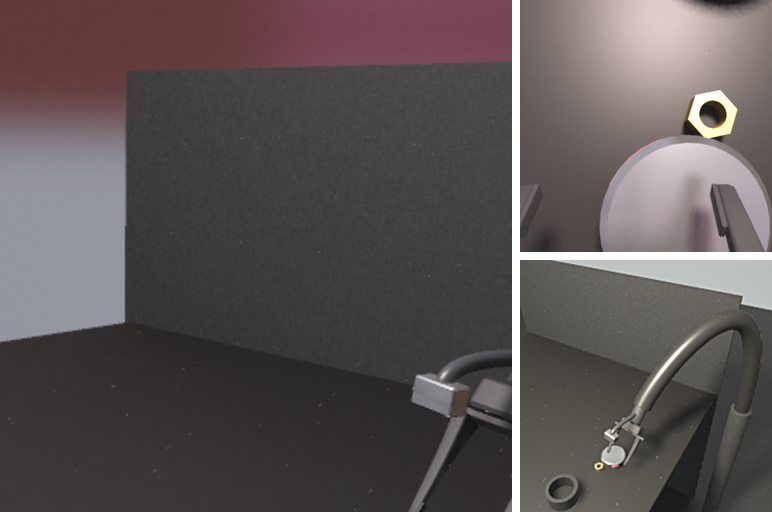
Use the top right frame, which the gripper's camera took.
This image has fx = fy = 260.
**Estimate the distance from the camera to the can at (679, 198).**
~12.2 cm

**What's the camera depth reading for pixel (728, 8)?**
~17.0 cm

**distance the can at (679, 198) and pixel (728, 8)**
~12.8 cm

